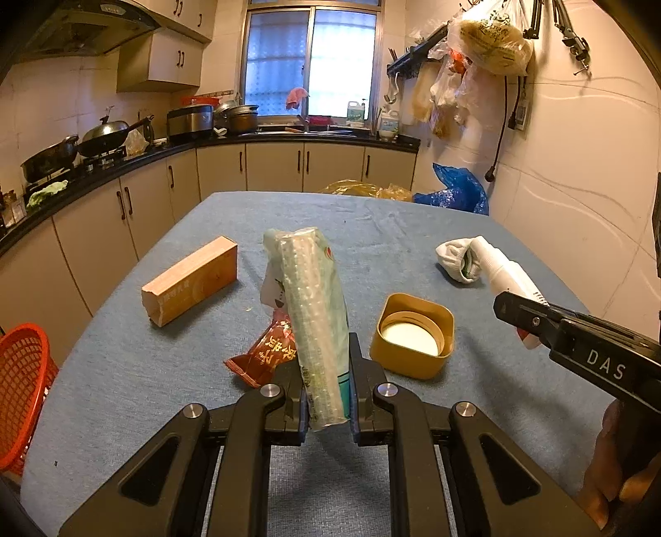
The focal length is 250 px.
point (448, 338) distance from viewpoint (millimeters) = 188
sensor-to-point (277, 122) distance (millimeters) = 1810
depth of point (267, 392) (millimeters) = 77
